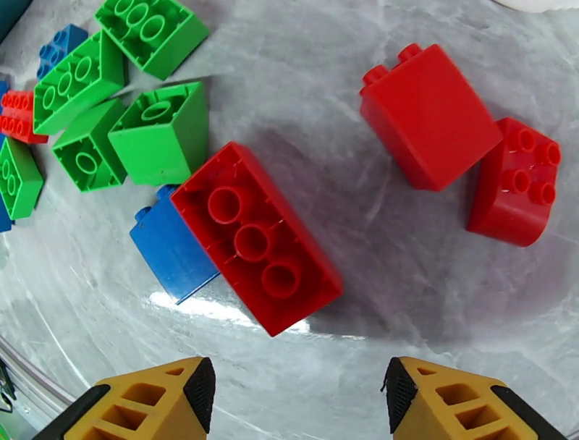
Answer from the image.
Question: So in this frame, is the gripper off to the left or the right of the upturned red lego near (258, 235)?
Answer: Right.

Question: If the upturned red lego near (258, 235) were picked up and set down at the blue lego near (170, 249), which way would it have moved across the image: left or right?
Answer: Left.

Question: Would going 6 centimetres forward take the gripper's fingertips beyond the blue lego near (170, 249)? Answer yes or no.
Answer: Yes.

